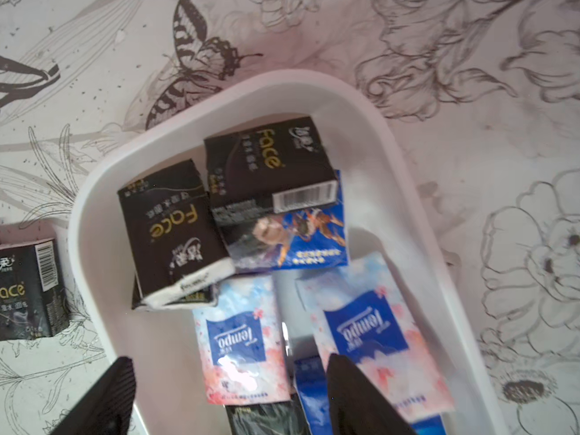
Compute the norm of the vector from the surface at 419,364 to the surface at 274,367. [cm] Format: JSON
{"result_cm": 7.5}
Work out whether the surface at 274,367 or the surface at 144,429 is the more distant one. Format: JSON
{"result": "surface at 274,367"}
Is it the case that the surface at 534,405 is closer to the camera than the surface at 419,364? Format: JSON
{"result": false}
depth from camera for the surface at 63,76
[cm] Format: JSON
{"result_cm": 18.1}
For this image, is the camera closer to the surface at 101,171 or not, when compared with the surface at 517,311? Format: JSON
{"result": true}
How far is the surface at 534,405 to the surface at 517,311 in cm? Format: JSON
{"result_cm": 5.8}
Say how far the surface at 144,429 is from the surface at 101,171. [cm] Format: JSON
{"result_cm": 12.7}
